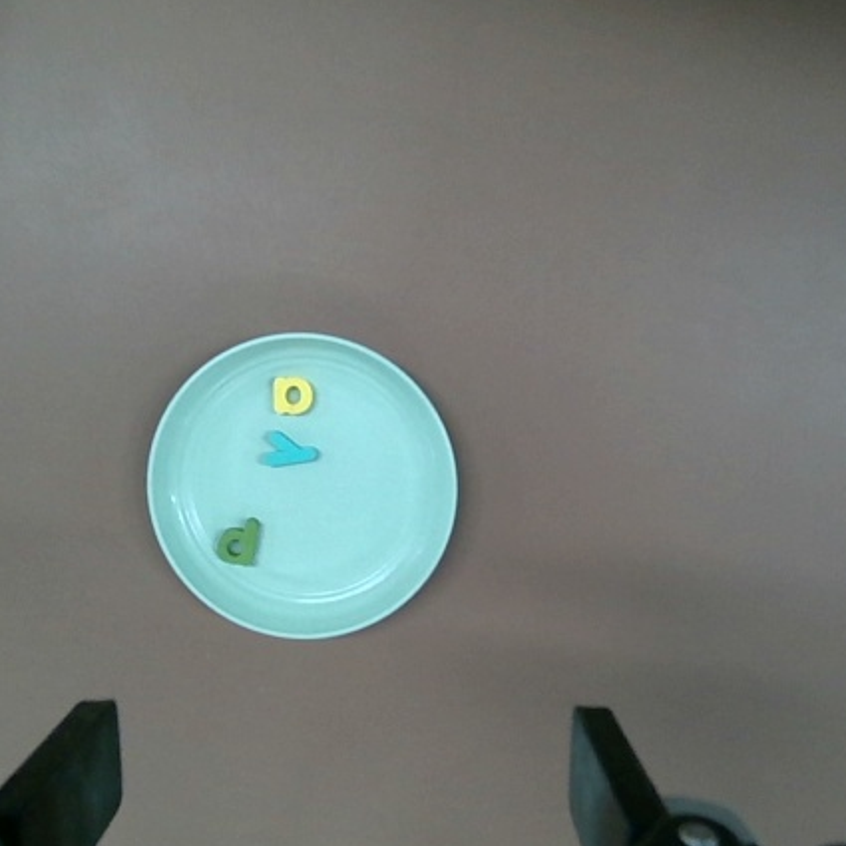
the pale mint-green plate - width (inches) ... 7.8
